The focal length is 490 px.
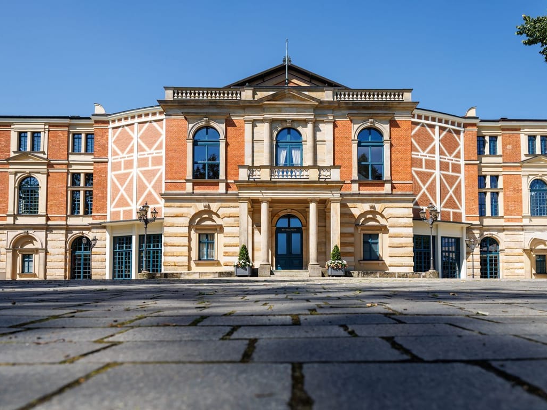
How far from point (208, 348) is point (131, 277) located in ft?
93.7

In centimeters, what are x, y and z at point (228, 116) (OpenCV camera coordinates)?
(-243, -480, 2658)

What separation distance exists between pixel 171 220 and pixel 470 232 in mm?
19349

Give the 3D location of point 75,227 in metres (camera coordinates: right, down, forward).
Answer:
(-13.02, 1.45, 32.62)

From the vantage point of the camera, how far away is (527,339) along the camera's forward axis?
287 cm

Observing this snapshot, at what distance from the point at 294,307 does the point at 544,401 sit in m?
4.08

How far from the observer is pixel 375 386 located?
178 centimetres

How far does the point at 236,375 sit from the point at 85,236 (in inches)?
1300

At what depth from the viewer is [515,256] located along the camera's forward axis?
32688mm

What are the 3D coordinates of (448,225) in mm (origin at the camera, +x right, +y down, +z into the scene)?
(11048, 1295, 30692)

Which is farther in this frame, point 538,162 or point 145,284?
point 538,162

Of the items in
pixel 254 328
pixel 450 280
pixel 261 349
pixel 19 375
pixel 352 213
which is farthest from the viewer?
pixel 352 213

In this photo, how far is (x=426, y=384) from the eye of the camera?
179cm

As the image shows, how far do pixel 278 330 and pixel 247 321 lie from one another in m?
0.73

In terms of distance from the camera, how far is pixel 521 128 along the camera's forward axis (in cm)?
3376

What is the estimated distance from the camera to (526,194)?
109ft

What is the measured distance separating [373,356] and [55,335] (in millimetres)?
2113

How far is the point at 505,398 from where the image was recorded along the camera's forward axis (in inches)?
62.4

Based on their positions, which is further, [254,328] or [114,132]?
[114,132]

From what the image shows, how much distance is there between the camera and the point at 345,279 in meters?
20.3

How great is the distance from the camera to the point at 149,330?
346 cm

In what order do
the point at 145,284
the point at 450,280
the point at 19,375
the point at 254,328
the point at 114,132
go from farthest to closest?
the point at 114,132
the point at 450,280
the point at 145,284
the point at 254,328
the point at 19,375
